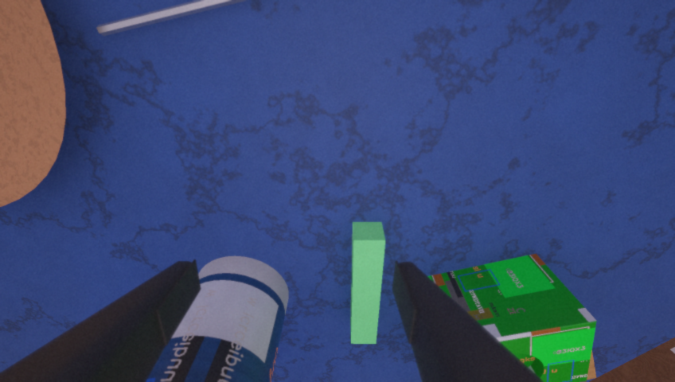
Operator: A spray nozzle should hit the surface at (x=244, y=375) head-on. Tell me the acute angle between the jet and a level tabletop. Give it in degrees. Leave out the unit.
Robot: 0
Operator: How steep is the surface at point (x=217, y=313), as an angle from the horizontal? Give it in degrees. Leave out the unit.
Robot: 90
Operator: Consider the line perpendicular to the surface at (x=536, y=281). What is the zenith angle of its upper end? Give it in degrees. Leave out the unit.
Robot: 90
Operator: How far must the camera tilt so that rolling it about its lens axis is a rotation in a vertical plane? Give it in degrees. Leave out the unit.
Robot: 62
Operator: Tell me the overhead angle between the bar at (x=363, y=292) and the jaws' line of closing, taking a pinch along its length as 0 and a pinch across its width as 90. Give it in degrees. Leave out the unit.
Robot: 88
